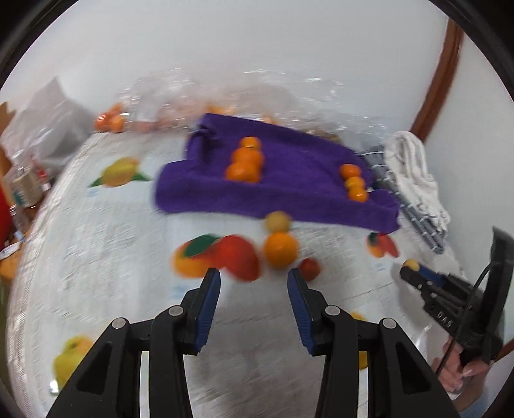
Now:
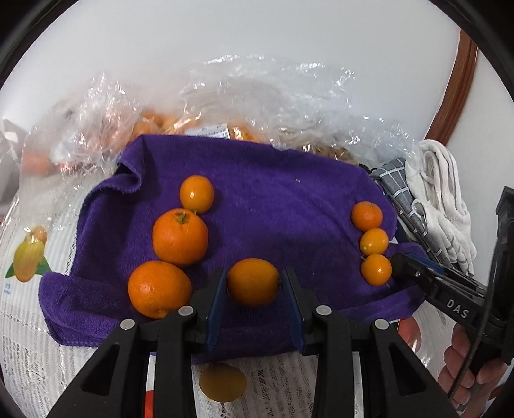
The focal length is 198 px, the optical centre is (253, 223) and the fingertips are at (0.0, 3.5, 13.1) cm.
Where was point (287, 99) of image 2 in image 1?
[297, 101]
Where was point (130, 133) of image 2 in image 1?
[200, 110]
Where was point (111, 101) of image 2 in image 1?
[184, 88]
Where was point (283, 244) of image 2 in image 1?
[298, 177]
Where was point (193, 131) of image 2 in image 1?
[239, 115]
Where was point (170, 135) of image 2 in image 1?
[226, 115]
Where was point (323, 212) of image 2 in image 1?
[322, 168]
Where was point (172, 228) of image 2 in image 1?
[247, 152]
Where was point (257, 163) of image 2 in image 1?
[280, 138]
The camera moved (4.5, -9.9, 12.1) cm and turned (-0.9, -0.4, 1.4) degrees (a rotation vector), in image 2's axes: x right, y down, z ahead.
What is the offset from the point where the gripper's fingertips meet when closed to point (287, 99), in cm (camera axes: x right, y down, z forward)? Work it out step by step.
Match in image 1: (297, 101)
Lens distortion: too large to triangulate
Estimated depth ≈ 26.3 cm
Right of the camera ≈ 5.2 cm
Down from the camera ≈ -19.4 cm
From the fingertips = (right, down, depth) − fingertips = (5.2, -19.4, 26.3) − (0.0, 3.5, 13.1) = (5.2, -22.9, 13.2) cm
Between the fingers? no
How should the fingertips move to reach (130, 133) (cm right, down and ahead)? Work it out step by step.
Match in image 1: (200, 110)
Lens distortion: too large to triangulate
Estimated depth ≈ 17.6 cm
Right of the camera ≈ -14.1 cm
Down from the camera ≈ -10.3 cm
From the fingertips = (right, down, depth) − fingertips = (-14.1, -10.3, 17.6) − (0.0, 3.5, 13.1) = (-14.1, -13.8, 4.5) cm
Between the fingers? no
